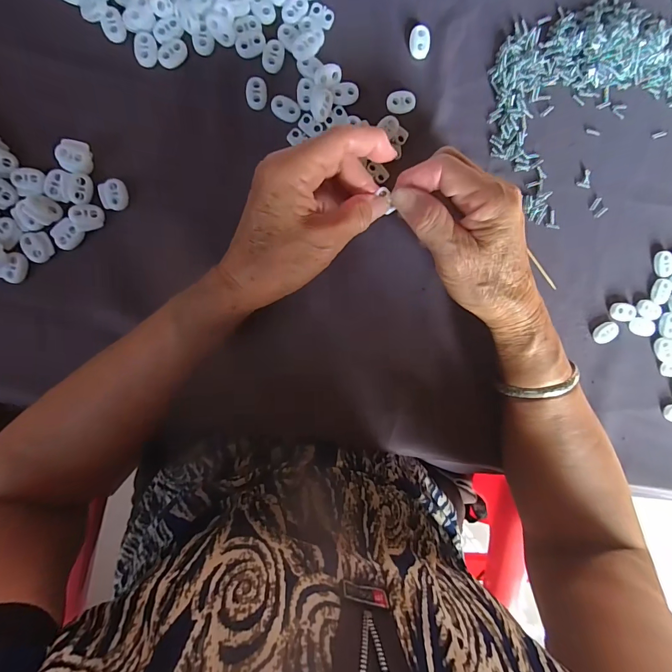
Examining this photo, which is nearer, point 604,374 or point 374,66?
point 374,66

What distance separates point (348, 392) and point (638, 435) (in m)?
0.280

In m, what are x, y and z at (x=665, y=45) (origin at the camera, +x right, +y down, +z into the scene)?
(0.275, -0.242, 0.308)

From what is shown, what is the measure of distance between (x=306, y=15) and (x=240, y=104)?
83 millimetres

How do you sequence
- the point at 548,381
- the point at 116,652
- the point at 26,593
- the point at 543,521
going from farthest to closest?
the point at 543,521
the point at 548,381
the point at 26,593
the point at 116,652

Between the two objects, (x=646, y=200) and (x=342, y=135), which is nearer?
(x=342, y=135)

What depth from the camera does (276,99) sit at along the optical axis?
0.280 m

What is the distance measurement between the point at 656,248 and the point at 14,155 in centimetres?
52.7

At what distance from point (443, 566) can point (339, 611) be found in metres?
0.092

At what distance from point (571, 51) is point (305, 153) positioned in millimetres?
260

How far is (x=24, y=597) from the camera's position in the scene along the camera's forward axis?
0.191m

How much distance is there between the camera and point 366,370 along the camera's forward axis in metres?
0.319

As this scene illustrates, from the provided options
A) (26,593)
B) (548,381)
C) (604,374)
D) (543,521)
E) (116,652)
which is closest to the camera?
(116,652)

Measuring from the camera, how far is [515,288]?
0.787 ft

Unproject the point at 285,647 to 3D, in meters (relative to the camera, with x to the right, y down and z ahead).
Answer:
(-0.022, 0.136, 0.162)

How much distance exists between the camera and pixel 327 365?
0.327 m

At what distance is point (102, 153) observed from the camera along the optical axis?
274 millimetres

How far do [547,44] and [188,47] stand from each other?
0.283m

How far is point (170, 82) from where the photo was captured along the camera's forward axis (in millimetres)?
275

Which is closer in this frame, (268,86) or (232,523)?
(232,523)

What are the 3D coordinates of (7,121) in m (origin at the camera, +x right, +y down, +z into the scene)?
(-0.235, -0.154, 0.265)

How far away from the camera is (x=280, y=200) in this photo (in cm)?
21.2

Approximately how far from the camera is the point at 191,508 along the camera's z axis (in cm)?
29.8
